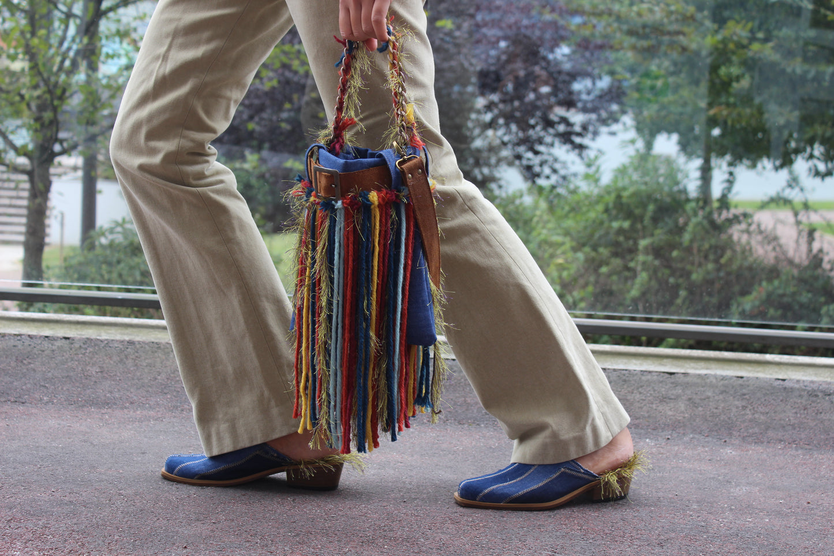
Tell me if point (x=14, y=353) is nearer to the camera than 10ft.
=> Yes
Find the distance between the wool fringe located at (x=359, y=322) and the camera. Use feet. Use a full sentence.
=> The camera's distance to the wool fringe located at (x=359, y=322) comes out to 4.6ft.
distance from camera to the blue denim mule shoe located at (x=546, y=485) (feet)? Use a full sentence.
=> Seen from the camera, the blue denim mule shoe located at (x=546, y=485) lies at a depth of 5.1ft.
